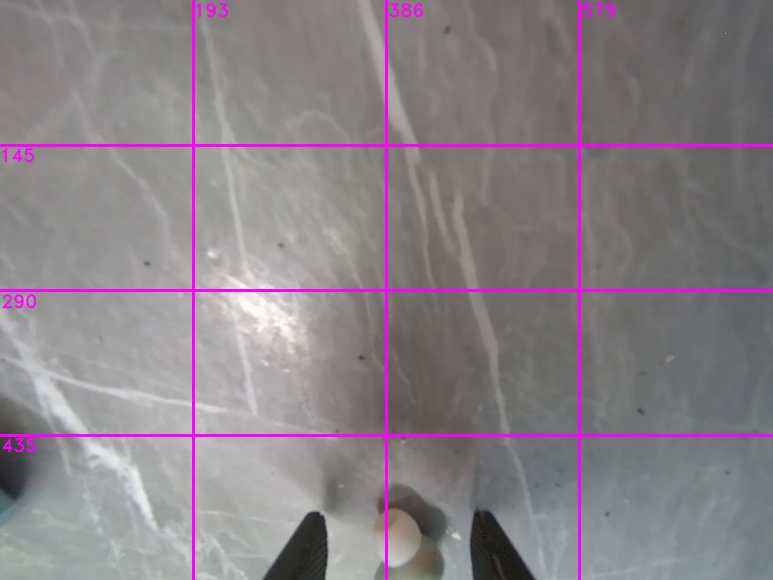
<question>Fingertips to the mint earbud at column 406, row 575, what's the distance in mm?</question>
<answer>12mm</answer>
